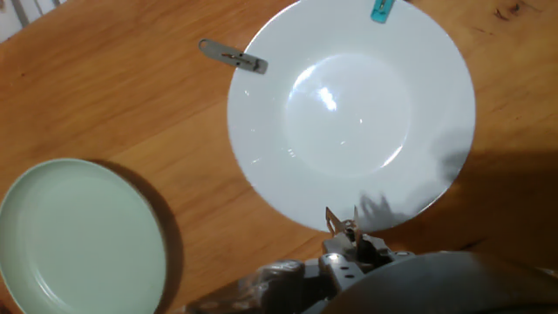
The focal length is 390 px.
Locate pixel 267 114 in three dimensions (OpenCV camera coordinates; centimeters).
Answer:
(-1.6, -4.1, 36.2)

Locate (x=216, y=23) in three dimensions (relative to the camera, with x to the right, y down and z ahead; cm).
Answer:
(-6.5, -13.0, 38.0)

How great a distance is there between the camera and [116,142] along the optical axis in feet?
1.367

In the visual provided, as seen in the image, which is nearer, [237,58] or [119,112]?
[237,58]

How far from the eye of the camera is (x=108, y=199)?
0.420 metres

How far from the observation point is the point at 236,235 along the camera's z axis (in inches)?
15.75

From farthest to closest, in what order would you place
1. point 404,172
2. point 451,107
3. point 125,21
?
point 125,21 → point 404,172 → point 451,107

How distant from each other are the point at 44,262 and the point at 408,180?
40.0cm

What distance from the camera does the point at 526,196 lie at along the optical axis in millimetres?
341

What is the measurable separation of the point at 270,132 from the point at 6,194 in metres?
0.289

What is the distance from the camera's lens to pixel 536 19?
1.059 ft

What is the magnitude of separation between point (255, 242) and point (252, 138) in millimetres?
110

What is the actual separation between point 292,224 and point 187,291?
137 mm

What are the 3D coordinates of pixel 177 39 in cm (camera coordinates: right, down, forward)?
(-10.6, -11.8, 39.0)

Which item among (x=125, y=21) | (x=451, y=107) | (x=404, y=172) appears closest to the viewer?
(x=451, y=107)

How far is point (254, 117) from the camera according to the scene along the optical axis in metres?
0.358

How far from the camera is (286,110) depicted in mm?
366

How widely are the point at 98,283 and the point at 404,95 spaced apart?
372mm

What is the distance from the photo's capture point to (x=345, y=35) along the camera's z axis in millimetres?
341

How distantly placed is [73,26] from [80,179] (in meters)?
0.160

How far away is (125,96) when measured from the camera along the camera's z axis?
1.341 ft

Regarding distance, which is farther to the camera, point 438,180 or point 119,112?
point 119,112

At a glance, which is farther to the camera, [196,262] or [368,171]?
[196,262]
